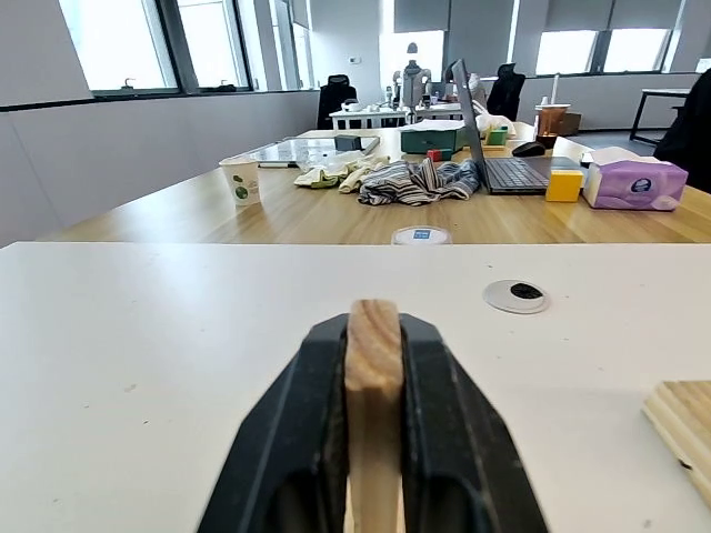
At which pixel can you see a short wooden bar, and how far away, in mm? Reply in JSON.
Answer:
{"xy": [372, 479], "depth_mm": 79}

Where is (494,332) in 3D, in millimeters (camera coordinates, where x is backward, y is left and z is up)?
(-249, -95, -30)

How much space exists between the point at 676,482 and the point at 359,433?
0.588 feet

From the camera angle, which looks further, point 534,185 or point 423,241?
point 534,185

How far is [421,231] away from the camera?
0.455 metres

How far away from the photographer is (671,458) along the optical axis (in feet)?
0.538

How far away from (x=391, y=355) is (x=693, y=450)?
0.184 meters

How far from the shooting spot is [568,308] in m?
0.269

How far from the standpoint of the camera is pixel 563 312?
26.4cm

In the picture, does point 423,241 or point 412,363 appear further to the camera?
point 423,241

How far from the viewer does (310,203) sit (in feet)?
1.941

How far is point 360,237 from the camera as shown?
0.457m

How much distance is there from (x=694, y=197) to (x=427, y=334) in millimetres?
703

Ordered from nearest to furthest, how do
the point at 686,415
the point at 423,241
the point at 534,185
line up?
the point at 686,415 < the point at 423,241 < the point at 534,185

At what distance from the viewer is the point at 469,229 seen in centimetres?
45.9

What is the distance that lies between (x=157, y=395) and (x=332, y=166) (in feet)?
2.015

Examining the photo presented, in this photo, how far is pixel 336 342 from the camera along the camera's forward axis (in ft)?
0.247

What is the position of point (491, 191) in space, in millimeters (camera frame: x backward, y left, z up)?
(-592, -220, 178)
